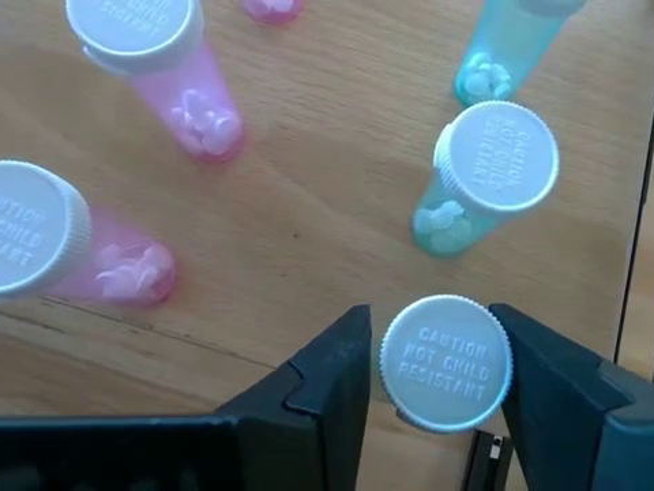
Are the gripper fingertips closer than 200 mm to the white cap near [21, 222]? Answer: yes
